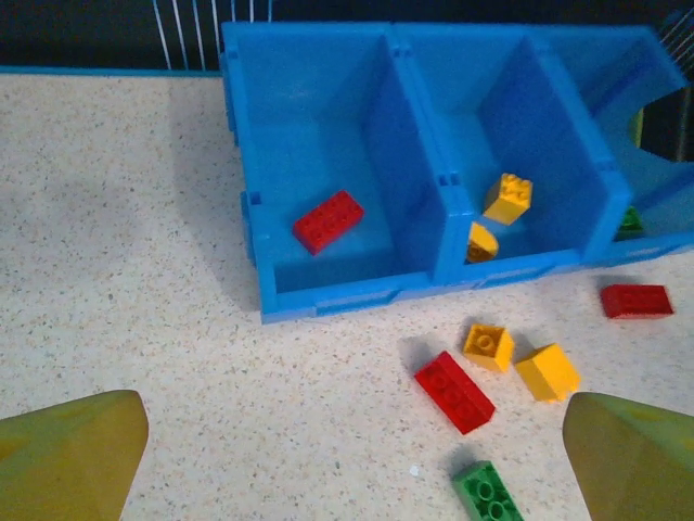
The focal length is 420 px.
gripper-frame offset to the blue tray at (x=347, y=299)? Left: 0.5 centimetres, down: 10.8 centimetres and forward: 21.8 centimetres.
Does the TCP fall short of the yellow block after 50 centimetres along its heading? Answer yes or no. No.
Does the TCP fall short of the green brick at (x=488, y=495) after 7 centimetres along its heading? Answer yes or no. Yes.
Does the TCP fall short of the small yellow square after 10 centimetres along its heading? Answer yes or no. Yes.
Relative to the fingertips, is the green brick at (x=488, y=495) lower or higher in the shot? Lower.
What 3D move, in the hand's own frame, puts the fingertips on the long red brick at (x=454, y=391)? Right: 8.4 centimetres, down: 18.2 centimetres and forward: 19.5 centimetres.
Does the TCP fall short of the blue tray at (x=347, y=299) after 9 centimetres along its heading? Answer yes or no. Yes.
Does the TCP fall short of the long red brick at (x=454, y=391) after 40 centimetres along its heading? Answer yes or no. No.
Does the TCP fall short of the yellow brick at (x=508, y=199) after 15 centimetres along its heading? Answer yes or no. Yes.
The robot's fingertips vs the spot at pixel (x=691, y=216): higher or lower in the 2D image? Lower.
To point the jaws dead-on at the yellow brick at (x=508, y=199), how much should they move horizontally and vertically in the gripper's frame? Right: 15.3 centimetres and down: 6.4 centimetres.
